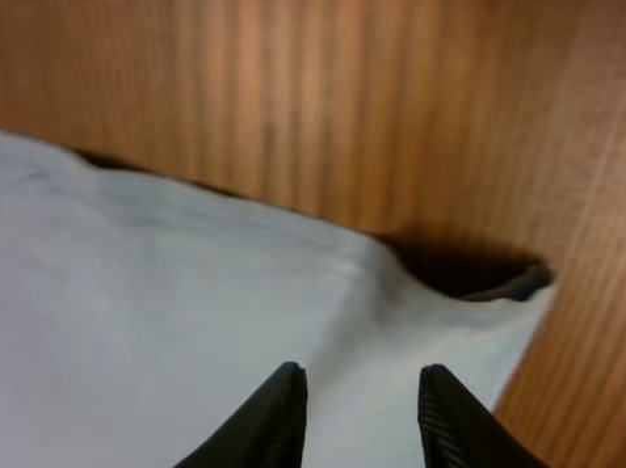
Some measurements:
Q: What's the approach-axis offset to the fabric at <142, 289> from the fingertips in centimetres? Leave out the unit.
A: 6.8
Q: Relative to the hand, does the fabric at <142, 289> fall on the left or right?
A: left
